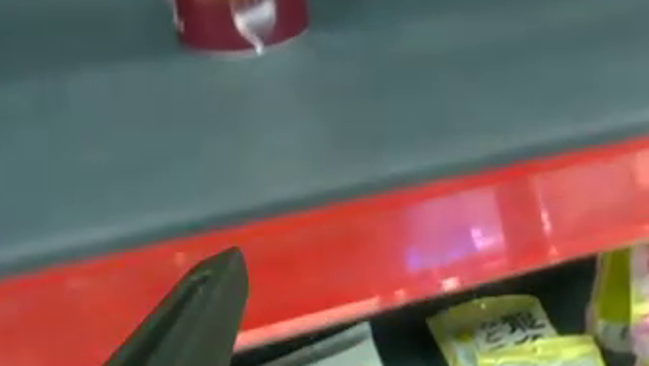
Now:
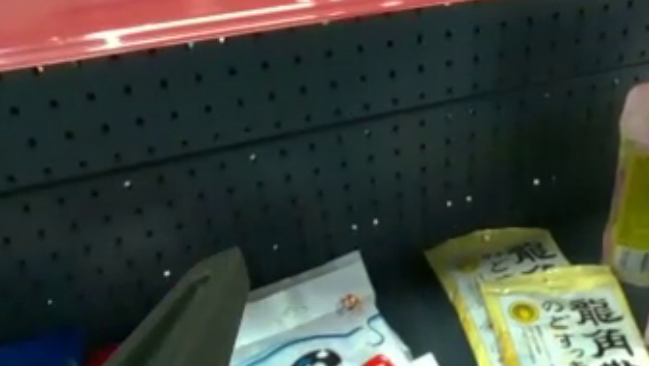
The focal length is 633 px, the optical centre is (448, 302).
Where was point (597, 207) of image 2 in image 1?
[583, 274]
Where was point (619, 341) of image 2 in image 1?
out of view
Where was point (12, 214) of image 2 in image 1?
hidden
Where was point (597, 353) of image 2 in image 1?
out of view
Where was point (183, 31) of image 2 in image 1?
[270, 326]
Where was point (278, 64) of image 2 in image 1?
hidden
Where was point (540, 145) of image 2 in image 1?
hidden
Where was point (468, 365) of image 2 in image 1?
out of view
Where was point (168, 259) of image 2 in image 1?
hidden
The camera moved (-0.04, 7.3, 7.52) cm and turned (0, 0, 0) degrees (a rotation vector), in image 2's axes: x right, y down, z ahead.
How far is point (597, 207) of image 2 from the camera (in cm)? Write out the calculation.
Same point in image 1: (583, 274)
Lens distortion: small
Corrected for the turn = (583, 274) rotated by (0, 0, 0) degrees = (583, 274)
Disparity in y = 274 − 207 = 67 px
Pixels from centre = 274 − 302 = -28 px
Depth = (focal length × move down − pixels from centre × move ahead) ÷ disparity = (633 × 7.3 − (-28) × 7.52) ÷ 67 = (4620.9 − (-210.56)) ÷ 67 = 4831.46 ÷ 67 = 72.1 cm
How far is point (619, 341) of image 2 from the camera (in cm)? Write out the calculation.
Same point in image 1: out of view, so can't triangulate
Estimated depth ≈ 55.4 cm
